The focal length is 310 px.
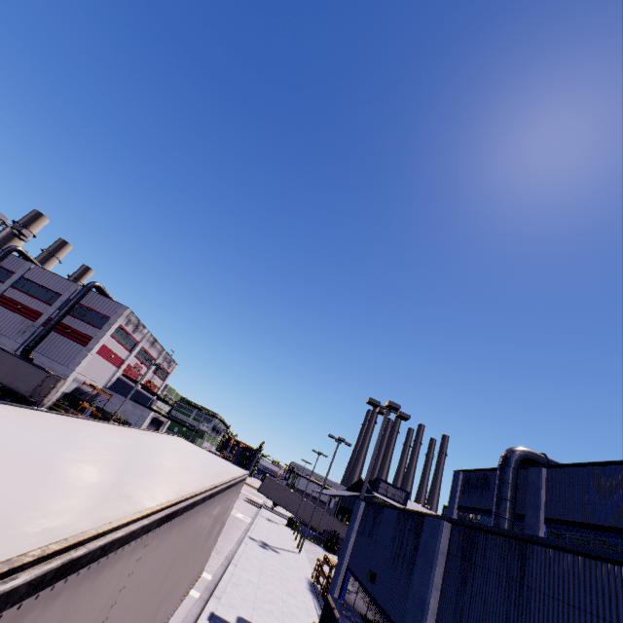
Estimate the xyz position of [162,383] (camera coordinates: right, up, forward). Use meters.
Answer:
(-29.67, -14.20, 61.84)

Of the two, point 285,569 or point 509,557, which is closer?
point 509,557

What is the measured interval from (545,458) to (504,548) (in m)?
15.6

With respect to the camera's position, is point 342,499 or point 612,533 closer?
point 612,533

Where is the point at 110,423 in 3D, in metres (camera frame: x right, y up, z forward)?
(-4.10, -2.30, 6.36)

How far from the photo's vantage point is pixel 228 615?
1027 centimetres

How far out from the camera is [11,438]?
2.94 meters

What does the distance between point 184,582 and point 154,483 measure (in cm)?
447

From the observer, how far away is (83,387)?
41.5 metres

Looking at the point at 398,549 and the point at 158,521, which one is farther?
the point at 398,549

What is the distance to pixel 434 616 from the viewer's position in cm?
635

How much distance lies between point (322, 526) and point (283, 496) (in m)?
7.30

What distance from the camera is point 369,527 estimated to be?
40.3 feet

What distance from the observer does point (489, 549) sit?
5707mm

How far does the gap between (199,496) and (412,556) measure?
22.4ft

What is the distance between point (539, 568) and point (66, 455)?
6479 millimetres

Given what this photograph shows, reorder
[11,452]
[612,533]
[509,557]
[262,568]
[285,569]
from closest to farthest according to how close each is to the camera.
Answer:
1. [11,452]
2. [509,557]
3. [612,533]
4. [262,568]
5. [285,569]

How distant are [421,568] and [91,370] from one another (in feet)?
155

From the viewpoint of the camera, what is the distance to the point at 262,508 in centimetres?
4562

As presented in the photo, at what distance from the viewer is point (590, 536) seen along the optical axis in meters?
12.3

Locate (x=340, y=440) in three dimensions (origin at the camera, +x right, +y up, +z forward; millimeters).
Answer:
(2812, -12629, 30500)

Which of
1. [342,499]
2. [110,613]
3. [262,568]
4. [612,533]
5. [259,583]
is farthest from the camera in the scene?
[342,499]

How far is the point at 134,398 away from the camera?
54656 millimetres
